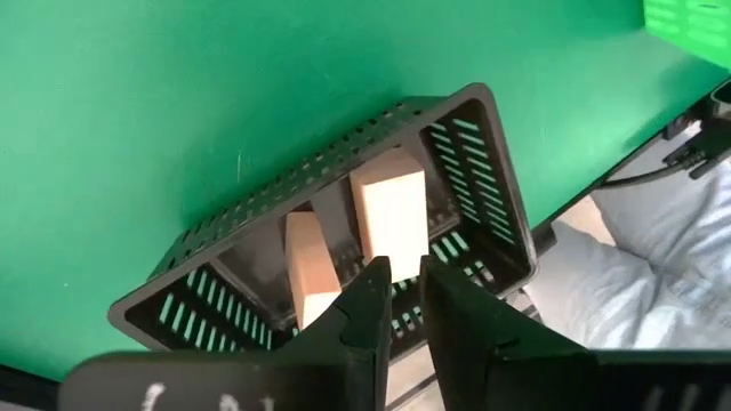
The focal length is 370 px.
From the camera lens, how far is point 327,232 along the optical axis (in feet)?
0.64

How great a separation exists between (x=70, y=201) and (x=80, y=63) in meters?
0.06

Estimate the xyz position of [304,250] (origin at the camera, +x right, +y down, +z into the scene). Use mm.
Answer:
(-28, 18, 161)

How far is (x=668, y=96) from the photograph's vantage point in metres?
0.23

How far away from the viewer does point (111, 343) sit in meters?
0.19

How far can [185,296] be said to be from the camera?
0.512 ft

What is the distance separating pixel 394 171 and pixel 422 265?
2.72 inches

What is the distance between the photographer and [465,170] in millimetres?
172

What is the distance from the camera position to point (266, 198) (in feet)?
0.49

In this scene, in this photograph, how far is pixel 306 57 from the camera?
0.492ft

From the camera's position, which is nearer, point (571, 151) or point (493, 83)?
point (493, 83)

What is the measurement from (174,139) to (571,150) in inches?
8.60

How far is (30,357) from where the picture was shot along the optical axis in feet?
0.58

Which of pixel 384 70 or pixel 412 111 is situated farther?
pixel 384 70

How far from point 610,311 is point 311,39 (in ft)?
1.56

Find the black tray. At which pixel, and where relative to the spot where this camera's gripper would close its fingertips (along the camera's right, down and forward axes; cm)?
[480,148], offset (3.4, -4.3, 3.8)

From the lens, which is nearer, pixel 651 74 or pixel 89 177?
pixel 89 177

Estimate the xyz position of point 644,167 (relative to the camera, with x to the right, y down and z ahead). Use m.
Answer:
(0.191, -0.029, 0.253)
